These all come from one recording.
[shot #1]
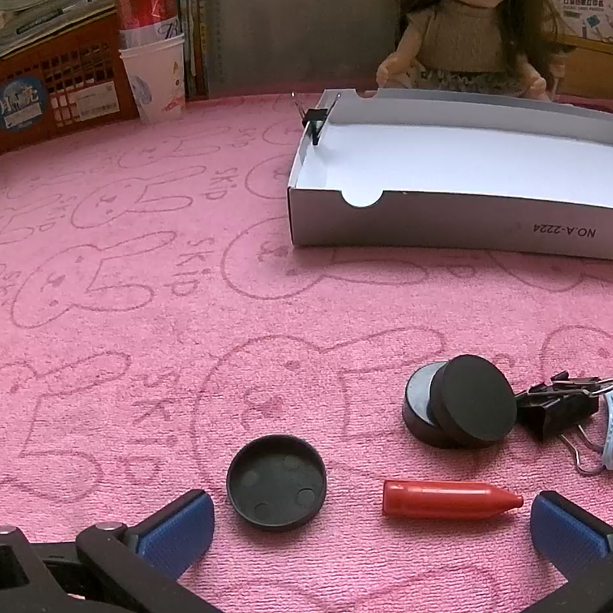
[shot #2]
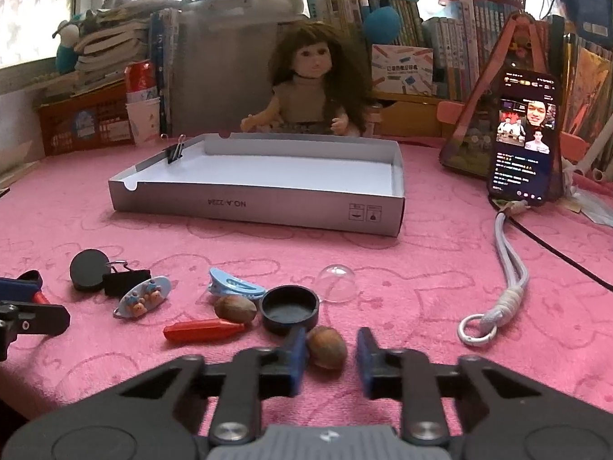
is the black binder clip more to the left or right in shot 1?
right
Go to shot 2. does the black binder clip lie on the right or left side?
left
